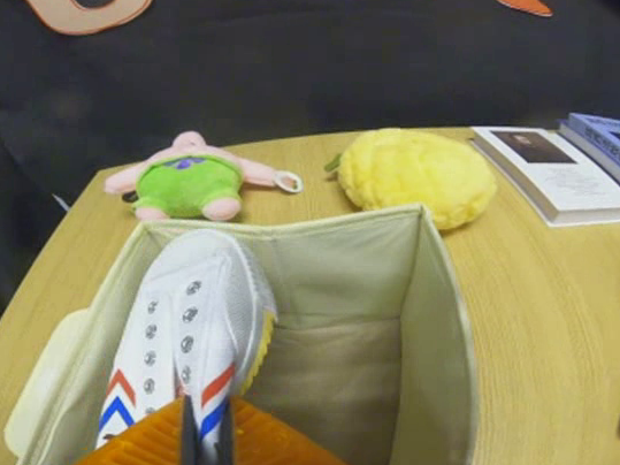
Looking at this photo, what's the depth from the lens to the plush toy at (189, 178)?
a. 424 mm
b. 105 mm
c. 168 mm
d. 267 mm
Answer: a
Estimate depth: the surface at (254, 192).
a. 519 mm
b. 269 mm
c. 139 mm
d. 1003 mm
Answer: a
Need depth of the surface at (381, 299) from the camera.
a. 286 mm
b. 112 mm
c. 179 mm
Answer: a
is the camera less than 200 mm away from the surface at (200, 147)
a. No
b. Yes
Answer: a
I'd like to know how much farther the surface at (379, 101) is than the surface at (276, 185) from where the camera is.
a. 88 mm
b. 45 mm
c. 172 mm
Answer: c
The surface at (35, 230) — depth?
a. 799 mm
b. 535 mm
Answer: a
